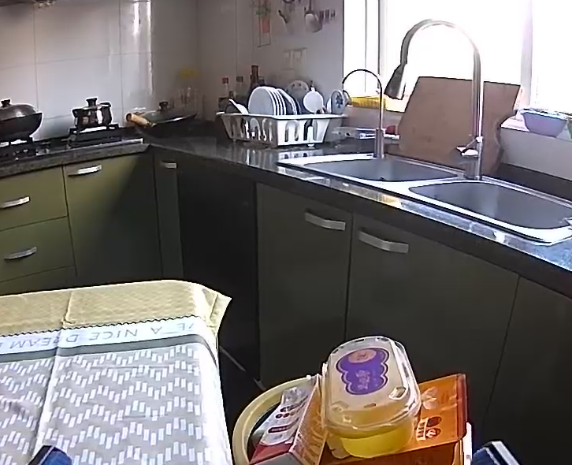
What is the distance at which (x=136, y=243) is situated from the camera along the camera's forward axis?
204.4 centimetres

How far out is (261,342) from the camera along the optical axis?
145.7 cm

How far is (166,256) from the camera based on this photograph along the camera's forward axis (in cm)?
204.7

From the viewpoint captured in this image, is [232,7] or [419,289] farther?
[232,7]

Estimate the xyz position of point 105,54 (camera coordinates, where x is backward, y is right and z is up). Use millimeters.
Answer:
(-2241, -887, 935)

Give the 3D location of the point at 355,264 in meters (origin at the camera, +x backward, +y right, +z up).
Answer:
(-1.026, 0.148, -0.066)

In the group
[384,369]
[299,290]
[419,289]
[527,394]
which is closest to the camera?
[384,369]

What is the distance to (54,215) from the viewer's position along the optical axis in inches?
71.43

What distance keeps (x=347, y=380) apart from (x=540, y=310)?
43.3cm

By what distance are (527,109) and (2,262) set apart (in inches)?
75.63

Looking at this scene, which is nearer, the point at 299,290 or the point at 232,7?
the point at 299,290

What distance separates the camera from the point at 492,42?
1.36 metres

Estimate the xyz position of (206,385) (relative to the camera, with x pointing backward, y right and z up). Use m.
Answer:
(-0.473, -0.081, -0.155)

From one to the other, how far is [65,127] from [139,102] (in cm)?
40.6

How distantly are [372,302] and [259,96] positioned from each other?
1153 mm

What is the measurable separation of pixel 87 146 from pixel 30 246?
1.534 ft

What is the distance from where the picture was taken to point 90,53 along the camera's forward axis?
7.199ft

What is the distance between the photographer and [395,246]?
90.1 cm

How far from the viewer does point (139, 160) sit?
1.96m

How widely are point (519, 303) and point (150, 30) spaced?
7.525 feet

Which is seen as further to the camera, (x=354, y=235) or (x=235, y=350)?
(x=235, y=350)

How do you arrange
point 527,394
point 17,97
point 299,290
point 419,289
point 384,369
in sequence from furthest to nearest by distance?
1. point 17,97
2. point 299,290
3. point 419,289
4. point 527,394
5. point 384,369

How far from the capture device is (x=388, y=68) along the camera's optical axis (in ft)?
5.76
